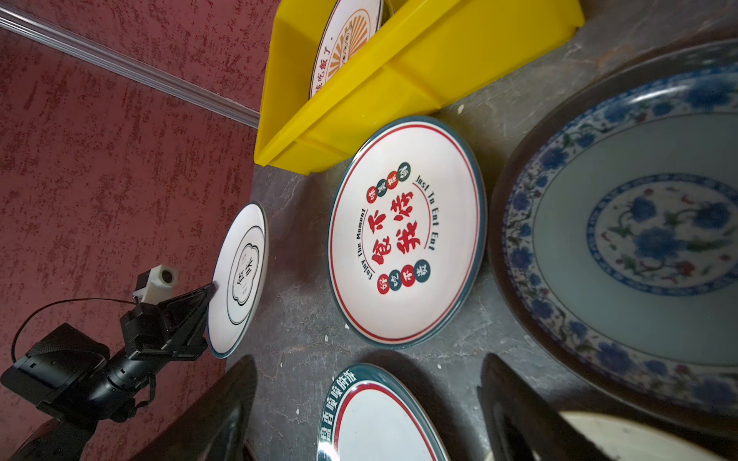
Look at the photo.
How far does the camera sit from the white orange-sunburst plate at (354, 20)? around 32.7 cm
Which side would I find the yellow plastic bin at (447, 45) on relative to my fingers, left or right? right
Along the viewing direction, how far away is the yellow plastic bin? around 17.1 cm
what's the in-plane offset to the white orange-sunburst plate at (354, 20) from the tool tip's line 0.8 cm to the left / 15.7 cm up
